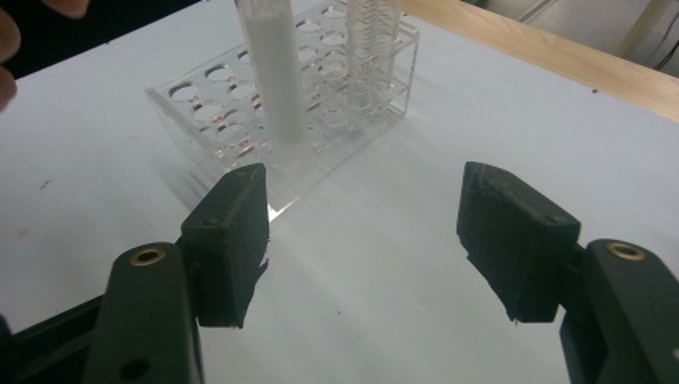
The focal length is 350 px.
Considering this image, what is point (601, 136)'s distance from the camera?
0.262 metres

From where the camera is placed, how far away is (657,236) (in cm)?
21.2

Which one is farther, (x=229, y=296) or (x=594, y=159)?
(x=594, y=159)

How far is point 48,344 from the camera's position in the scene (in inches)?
2.40

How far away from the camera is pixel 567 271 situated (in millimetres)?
72

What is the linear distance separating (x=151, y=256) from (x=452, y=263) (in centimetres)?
17.4

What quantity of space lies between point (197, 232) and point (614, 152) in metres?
0.295

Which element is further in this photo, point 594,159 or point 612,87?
point 612,87

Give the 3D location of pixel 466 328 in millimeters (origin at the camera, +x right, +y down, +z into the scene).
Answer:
(68, 73, 184)

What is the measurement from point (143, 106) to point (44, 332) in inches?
11.16

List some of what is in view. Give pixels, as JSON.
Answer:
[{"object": "clear plastic rack", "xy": [321, 135]}]

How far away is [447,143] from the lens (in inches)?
10.36

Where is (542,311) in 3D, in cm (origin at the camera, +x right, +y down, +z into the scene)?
(4.6, 2.7, 7.9)

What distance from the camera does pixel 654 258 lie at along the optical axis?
2.62 inches

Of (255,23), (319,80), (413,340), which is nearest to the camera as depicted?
(255,23)

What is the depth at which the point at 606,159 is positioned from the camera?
0.819 ft

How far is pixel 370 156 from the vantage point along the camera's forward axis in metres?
0.258

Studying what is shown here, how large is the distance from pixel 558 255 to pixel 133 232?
23.6cm
